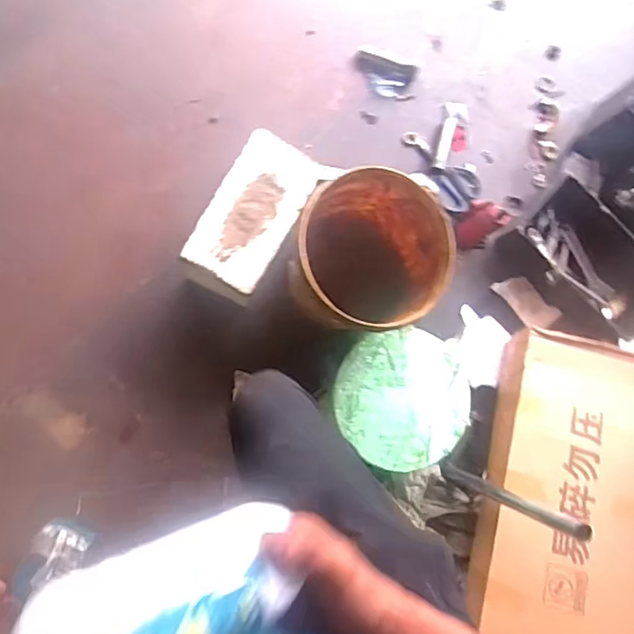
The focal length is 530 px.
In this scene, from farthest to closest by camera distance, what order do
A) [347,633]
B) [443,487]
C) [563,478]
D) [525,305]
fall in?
[525,305] → [443,487] → [563,478] → [347,633]

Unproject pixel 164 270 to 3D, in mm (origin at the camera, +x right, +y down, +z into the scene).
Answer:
(-363, -111, 1261)

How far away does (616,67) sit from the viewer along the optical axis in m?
1.441

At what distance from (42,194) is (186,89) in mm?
432

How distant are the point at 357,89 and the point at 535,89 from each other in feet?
1.565

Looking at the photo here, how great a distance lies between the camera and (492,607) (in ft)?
3.428

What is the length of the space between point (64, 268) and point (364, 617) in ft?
3.729

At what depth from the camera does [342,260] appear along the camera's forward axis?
122.2cm

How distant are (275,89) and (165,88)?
10.67 inches

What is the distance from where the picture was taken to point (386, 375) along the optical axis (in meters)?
1.146

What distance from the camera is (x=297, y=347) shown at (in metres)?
1.292

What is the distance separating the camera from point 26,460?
3.863ft

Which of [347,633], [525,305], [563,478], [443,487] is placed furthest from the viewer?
[525,305]

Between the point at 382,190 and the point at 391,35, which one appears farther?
the point at 391,35

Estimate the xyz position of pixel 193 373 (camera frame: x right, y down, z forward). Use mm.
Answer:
(-286, 131, 1224)

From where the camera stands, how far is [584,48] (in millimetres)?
1466

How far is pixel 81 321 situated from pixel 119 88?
0.580 metres

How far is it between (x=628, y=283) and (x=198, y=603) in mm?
1347

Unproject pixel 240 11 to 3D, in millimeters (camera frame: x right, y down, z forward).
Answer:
(-192, -770, 1334)

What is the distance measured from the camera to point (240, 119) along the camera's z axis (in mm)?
1307

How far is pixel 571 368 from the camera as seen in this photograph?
1.151m

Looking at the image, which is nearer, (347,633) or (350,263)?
(347,633)
